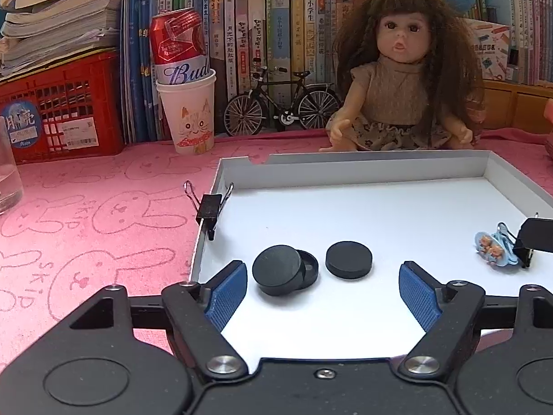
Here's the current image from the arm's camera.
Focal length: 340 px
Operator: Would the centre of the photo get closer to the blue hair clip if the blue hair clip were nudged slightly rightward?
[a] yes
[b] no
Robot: [b] no
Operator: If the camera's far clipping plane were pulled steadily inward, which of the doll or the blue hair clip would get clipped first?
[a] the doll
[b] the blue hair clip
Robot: [a] the doll
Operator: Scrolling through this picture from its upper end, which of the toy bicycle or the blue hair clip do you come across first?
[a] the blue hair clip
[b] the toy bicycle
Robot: [b] the toy bicycle
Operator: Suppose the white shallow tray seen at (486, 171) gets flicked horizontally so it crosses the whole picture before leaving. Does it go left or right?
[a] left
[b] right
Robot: [a] left
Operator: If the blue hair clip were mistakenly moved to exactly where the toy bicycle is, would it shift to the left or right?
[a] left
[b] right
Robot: [a] left
